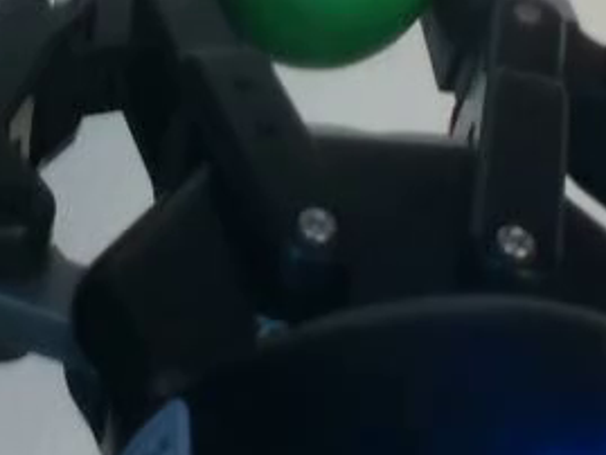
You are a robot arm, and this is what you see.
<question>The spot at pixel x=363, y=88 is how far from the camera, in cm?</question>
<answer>That's 52.7 cm.</answer>
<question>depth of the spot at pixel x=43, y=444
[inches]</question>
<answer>Looks like 25.2 in.</answer>
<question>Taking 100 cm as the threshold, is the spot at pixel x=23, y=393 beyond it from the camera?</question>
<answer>No</answer>
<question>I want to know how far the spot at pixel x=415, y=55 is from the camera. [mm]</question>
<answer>Estimated at 519 mm.</answer>
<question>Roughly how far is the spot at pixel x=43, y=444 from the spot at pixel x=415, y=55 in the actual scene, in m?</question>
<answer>Best guess: 0.262 m.</answer>
